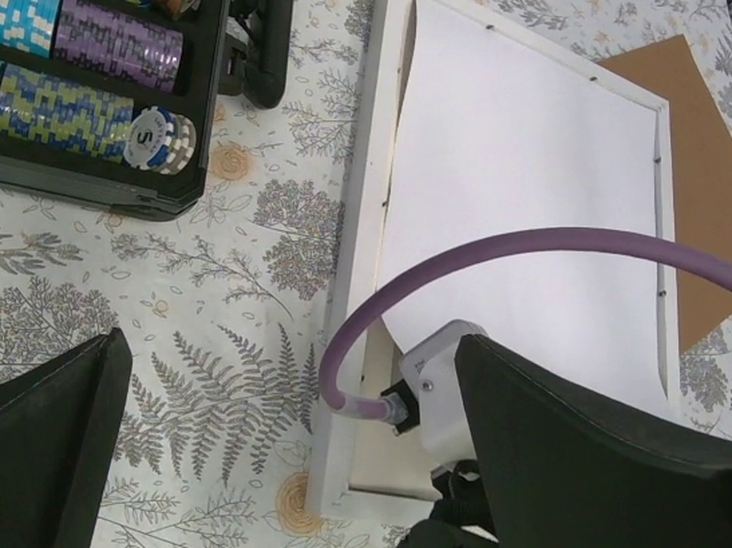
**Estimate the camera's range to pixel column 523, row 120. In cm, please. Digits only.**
54.6

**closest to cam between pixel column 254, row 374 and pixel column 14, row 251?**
pixel column 14, row 251

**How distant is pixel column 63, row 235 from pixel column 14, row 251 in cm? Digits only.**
2.9

